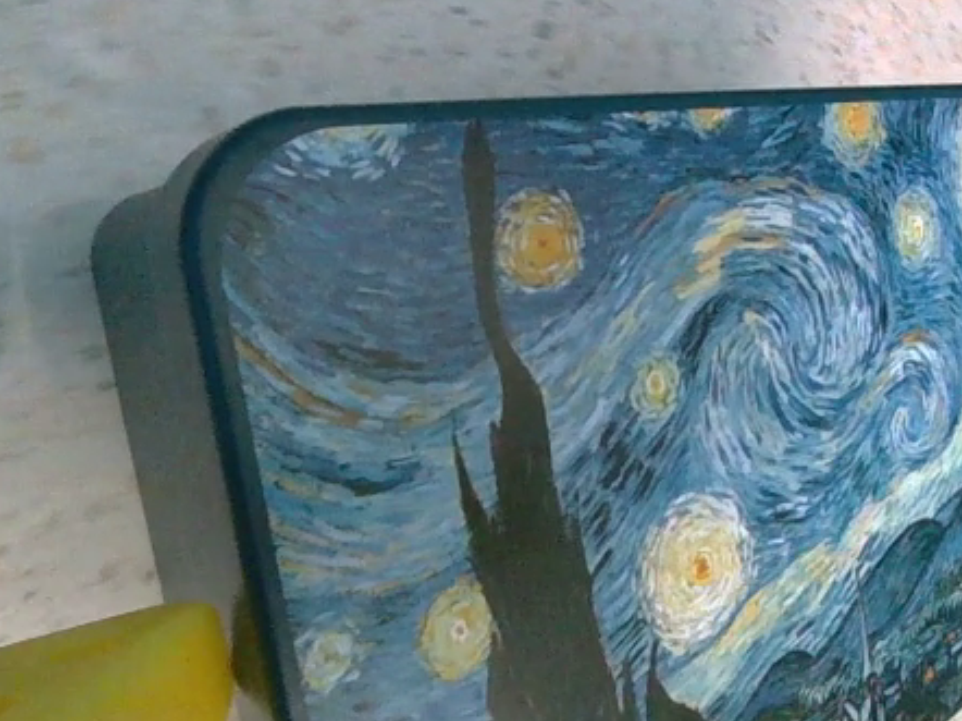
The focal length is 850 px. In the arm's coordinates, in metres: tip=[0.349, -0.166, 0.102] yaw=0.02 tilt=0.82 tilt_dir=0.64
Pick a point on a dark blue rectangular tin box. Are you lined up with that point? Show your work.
Dark blue rectangular tin box: pixel (634, 475)
Where the gripper would land if lowered vertically: (527, 618)
Gap right in the picture ≈ 0.017 m
Gap up in the picture ≈ 0.016 m
Picture right, in the arm's axes = (cos(yaw), sin(yaw)) = (cos(0.02), sin(0.02)) = (1.000, 0.020)
Picture up, in the arm's axes = (-sin(yaw), cos(yaw)) = (-0.020, 1.000)
Move = gap right × picture right + gap up × picture up = 0.017 × (1.000, 0.020) + 0.016 × (-0.020, 1.000) = (0.017, 0.016) m
Target = tip + move = (0.349, -0.166) + (0.017, 0.016) = (0.366, -0.150) m
Length of the move = √(0.017² + 0.016²) = 0.023 m
Lined up (within 0.02 m)? 0.023 ≥ 0.02, so no
